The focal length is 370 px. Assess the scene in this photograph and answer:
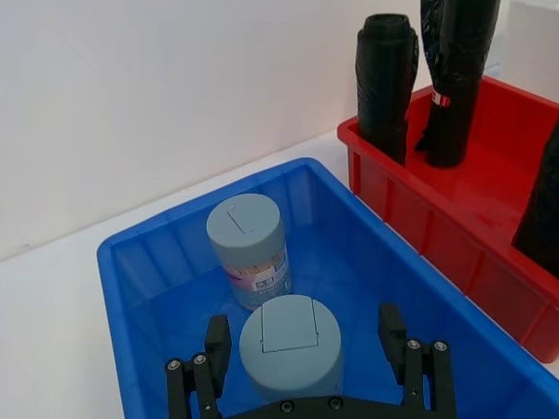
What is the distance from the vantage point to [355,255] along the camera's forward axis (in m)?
0.275

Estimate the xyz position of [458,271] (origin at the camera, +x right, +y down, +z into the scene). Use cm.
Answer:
(13.1, 4.5, 26.5)

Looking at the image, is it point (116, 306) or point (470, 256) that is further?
point (470, 256)

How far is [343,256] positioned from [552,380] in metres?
0.161

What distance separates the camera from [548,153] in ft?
0.564

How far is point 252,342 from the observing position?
171mm

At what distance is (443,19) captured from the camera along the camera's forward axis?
29.0 cm

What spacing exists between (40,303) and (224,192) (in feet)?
0.620

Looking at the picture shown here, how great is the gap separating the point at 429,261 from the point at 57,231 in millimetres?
346

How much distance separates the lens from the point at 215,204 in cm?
27.3

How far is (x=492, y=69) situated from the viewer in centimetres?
47.4

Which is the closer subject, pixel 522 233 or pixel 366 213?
pixel 522 233

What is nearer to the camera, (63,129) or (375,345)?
(375,345)

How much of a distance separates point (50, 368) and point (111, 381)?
0.166 feet

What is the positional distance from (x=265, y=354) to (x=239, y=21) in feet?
0.943

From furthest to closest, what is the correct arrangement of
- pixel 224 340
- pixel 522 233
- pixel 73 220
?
1. pixel 73 220
2. pixel 522 233
3. pixel 224 340

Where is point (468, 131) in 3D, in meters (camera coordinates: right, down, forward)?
(0.182, -0.075, 0.346)

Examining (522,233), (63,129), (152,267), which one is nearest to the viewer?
(522,233)

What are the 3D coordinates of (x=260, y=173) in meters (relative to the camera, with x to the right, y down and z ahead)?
(-0.015, -0.028, 0.291)

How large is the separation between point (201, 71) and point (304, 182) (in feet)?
0.477

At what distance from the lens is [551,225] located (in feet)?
0.606

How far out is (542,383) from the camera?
15.7cm

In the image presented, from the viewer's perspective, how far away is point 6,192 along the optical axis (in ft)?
1.052
